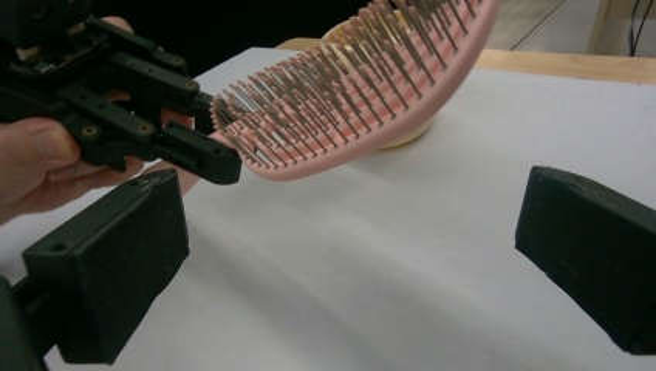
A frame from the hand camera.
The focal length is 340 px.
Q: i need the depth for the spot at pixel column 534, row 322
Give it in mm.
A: Roughly 176 millimeters.
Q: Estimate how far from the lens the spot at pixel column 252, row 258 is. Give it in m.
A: Roughly 0.258 meters.
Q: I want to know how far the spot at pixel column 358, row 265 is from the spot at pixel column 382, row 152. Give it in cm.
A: Roughly 12.7 centimeters.
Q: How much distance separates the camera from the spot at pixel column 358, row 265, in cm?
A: Roughly 23.1 centimeters.
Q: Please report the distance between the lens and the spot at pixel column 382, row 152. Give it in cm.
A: Roughly 31.9 centimeters.
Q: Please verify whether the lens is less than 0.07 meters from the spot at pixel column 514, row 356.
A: No.
